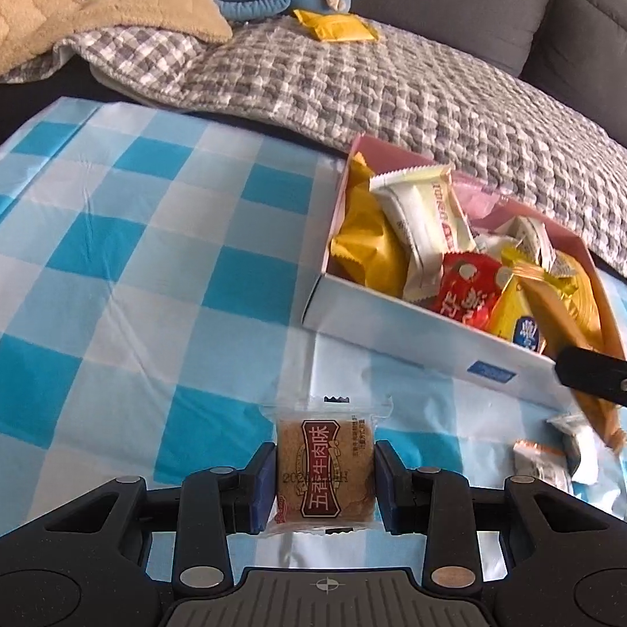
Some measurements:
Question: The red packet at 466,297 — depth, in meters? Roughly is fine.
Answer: It's about 0.24m away.

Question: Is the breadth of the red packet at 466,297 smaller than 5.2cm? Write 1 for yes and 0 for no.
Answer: 1

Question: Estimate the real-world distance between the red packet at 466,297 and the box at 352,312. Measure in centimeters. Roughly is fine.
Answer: Estimated: 7cm.

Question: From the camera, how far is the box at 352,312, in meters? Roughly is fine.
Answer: Approximately 0.25m.

